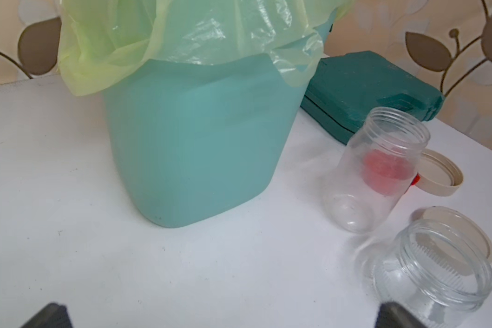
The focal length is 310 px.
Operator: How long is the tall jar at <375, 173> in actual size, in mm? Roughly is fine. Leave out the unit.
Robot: 141
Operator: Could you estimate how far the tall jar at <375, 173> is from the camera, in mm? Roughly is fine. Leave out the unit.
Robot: 324
